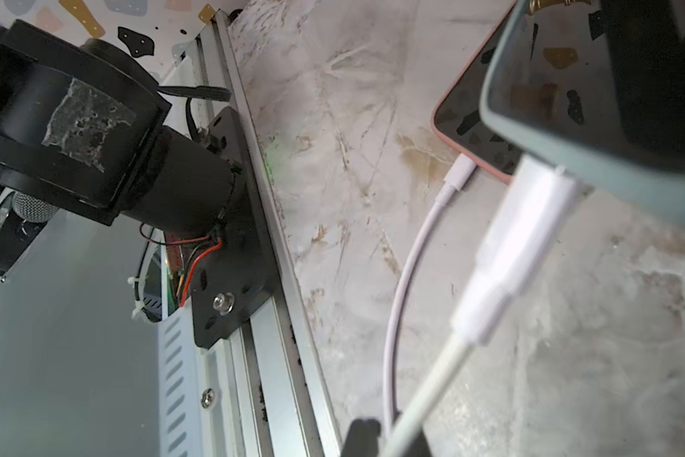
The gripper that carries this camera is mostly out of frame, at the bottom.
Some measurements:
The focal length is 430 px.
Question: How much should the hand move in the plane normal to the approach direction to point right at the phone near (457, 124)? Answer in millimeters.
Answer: right: 34 and up: 20

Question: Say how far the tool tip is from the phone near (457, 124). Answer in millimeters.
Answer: 154

